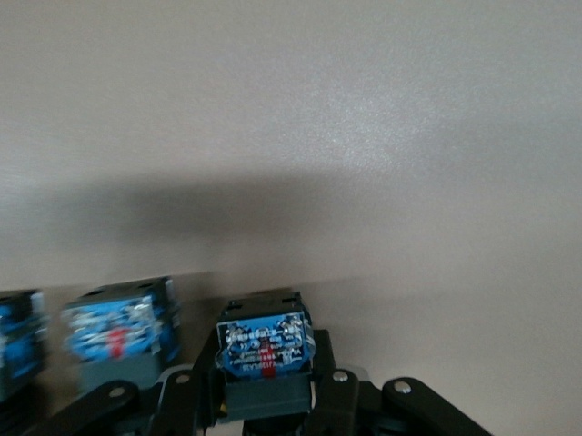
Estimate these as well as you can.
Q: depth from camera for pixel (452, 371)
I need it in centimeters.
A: 17.4 cm.
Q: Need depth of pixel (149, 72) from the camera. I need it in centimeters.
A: 14.9 cm.
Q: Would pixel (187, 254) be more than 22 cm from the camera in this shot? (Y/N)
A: N.
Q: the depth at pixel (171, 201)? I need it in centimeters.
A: 15.7 cm.
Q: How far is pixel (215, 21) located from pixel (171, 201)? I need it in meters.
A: 0.079 m.
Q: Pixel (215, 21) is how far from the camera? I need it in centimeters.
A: 14.7 cm.
